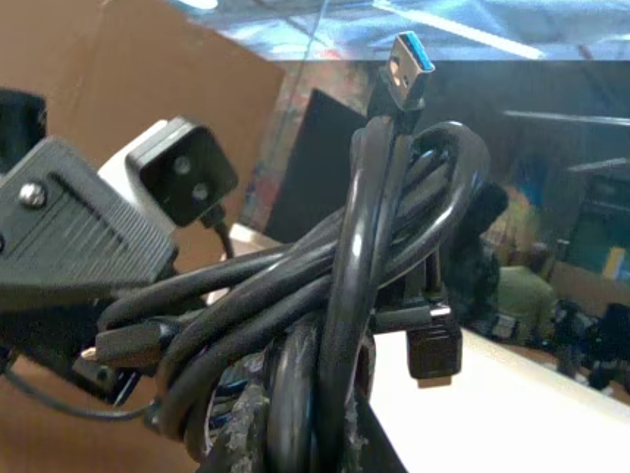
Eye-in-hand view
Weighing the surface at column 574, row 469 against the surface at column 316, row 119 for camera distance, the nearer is the surface at column 574, row 469.
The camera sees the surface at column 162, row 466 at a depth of 801 mm.
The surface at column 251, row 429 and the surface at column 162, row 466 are 850 mm apart.
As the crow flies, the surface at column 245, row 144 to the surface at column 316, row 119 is 226 mm.
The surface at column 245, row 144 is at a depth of 1075 mm.
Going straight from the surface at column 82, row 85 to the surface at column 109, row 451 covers 623 mm.
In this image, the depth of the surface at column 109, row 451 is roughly 789 mm.
